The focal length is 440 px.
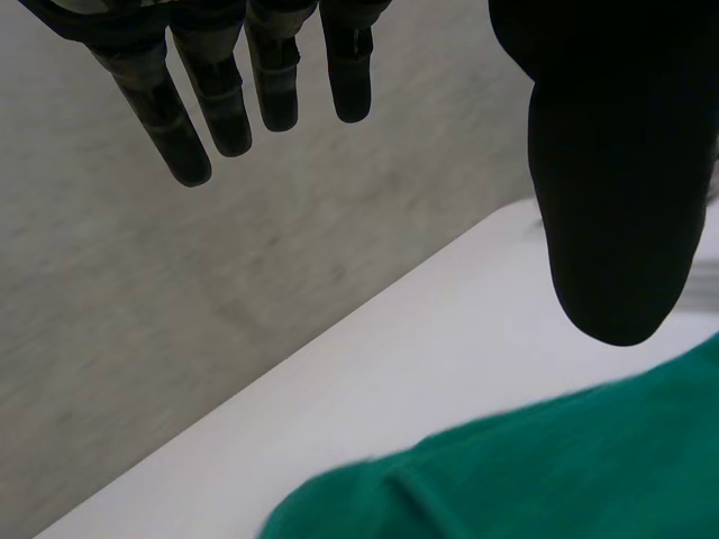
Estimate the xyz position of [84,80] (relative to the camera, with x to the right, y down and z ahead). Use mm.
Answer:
(-345, -242, 547)

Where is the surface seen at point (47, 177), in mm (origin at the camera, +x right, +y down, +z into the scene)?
(-375, -115, 524)

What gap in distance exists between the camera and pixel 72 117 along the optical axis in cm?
53.9

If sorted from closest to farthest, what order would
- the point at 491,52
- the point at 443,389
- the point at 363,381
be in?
1. the point at 443,389
2. the point at 363,381
3. the point at 491,52

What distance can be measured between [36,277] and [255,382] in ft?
1.005

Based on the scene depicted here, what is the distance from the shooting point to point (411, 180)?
828mm

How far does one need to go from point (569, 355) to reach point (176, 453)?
0.468 m

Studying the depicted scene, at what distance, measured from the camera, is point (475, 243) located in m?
0.794

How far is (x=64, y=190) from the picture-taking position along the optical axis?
1.749 ft

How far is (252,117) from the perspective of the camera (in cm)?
66.0

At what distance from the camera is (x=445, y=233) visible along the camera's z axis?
0.871 m

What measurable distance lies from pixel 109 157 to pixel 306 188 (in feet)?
0.911

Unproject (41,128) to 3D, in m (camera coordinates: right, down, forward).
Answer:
(-0.382, -0.173, 0.522)

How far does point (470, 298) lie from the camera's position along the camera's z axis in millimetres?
573

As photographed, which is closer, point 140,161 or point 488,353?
point 488,353

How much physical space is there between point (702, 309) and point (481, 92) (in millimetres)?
714

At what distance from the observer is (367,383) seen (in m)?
0.487

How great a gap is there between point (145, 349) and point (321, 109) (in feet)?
1.499

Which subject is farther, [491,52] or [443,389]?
[491,52]

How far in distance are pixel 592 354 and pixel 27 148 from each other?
64.0 centimetres

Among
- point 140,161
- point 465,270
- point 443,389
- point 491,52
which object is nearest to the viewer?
point 443,389

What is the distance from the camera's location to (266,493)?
1.268ft

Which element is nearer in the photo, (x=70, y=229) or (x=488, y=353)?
(x=488, y=353)
